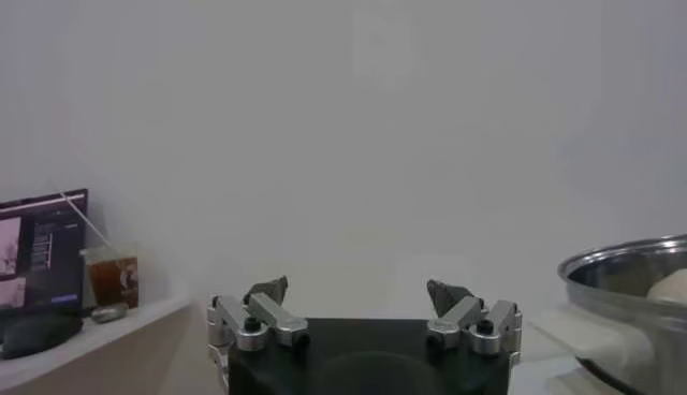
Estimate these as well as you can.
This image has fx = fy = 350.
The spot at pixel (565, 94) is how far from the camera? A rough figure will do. The spot at pixel (565, 94) sits about 64 centimeters away.
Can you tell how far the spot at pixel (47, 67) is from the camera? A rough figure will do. Its depth is about 76 centimeters.
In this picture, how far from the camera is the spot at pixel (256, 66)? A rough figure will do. The spot at pixel (256, 66) sits about 71 centimeters away.
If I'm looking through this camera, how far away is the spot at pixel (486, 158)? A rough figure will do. About 65 centimeters.
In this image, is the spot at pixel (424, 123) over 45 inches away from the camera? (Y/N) N
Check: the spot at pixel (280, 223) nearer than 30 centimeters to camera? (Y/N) N
